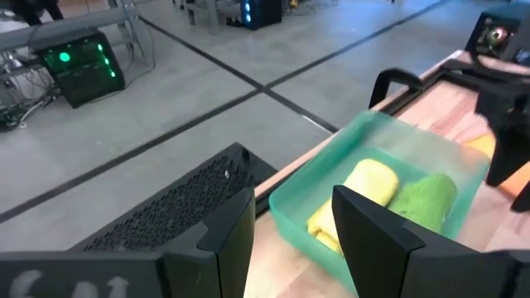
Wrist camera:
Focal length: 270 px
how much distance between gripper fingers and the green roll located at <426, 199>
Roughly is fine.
Close to 28 centimeters.
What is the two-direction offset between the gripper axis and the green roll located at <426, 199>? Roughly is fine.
It's 18 centimeters to the right and 11 centimeters down.
